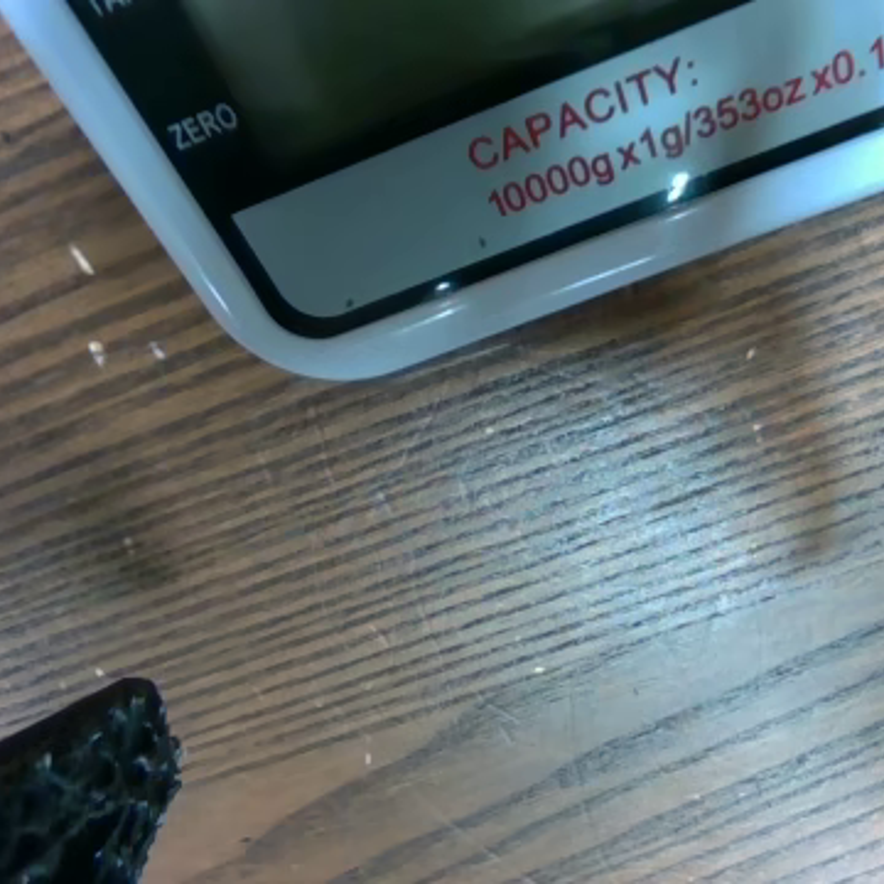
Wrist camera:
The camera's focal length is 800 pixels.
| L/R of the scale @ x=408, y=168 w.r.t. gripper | Left |
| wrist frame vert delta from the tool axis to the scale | 6 cm up |
